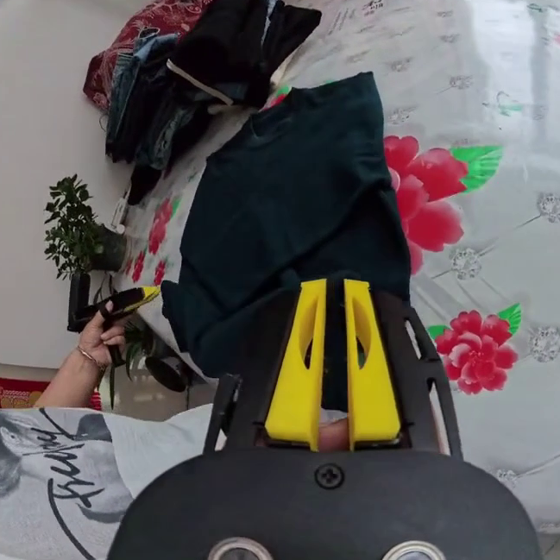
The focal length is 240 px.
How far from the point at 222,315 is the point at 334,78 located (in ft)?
1.471

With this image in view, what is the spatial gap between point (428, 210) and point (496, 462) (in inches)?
9.74

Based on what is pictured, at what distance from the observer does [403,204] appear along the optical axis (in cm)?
22.1

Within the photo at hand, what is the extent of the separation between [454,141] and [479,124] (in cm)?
4.0

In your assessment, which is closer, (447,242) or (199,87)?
(447,242)

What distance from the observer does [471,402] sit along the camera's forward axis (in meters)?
0.143

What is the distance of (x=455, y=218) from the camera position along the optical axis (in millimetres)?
183

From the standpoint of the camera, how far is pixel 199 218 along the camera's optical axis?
18.71 inches

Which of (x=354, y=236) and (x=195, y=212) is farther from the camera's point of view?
(x=195, y=212)

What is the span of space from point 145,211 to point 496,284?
1041 mm

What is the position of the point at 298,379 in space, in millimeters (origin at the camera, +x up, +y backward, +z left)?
(-31, -72, -5)

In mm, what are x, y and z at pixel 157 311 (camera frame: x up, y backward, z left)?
(-76, -564, 307)

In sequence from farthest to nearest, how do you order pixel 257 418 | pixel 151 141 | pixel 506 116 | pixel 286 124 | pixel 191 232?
pixel 151 141 → pixel 191 232 → pixel 286 124 → pixel 506 116 → pixel 257 418

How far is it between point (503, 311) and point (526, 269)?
43 millimetres

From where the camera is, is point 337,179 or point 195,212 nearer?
point 337,179

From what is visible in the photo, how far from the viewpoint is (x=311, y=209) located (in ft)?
0.964

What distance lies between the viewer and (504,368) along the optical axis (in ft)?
0.432

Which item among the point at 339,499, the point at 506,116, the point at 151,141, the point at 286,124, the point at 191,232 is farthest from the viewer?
the point at 151,141

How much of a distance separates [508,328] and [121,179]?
1.544 m

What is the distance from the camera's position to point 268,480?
0.141 ft

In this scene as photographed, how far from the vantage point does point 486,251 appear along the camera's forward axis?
6.26 inches

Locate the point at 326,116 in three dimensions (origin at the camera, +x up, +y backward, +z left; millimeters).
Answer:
(245, -310, -61)

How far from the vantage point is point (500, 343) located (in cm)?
13.9
